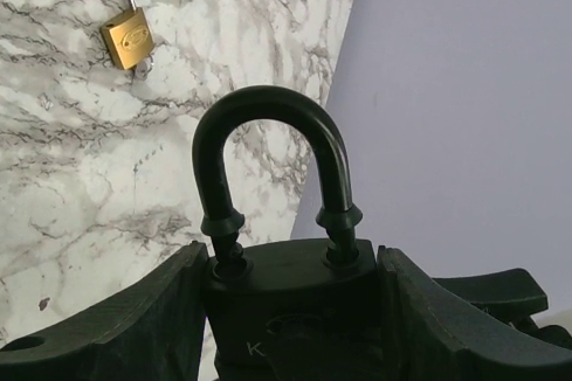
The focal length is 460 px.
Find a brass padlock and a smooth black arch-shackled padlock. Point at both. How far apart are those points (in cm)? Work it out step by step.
Brass padlock: at (128, 36), depth ≈ 32.0 cm
Smooth black arch-shackled padlock: at (262, 290), depth ≈ 12.8 cm
Difference in the image plane ≈ 18.2 cm
Depth difference = 32.0 - 12.8 = 19.2 cm
Total distance = sqrt(difference in the image plane^2 + depth difference^2) = sqrt(18.2^2 + 19.2^2) = 26.5 cm
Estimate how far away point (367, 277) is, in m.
0.130
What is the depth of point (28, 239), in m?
0.298
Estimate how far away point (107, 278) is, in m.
0.375
